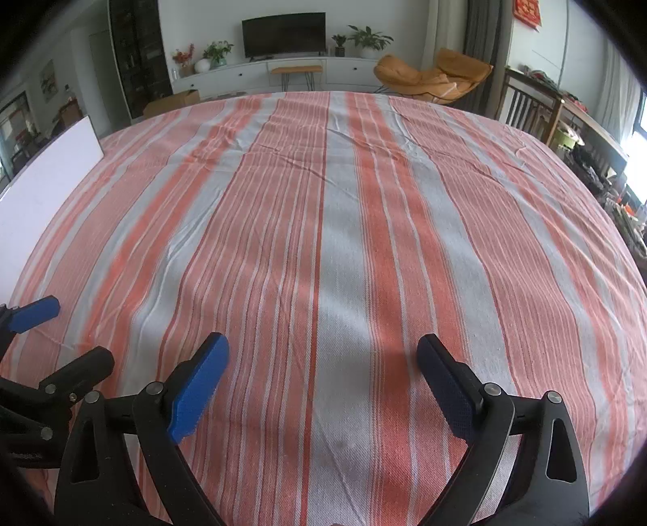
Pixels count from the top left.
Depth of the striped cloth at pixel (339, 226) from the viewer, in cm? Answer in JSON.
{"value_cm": 14.9}
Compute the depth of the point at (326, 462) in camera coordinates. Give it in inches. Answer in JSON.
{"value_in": 2.9}
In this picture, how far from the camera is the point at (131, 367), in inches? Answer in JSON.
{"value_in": 3.6}
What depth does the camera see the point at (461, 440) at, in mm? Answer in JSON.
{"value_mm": 75}
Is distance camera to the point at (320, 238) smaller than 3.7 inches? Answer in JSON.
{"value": false}
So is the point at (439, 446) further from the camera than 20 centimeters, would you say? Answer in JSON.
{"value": false}
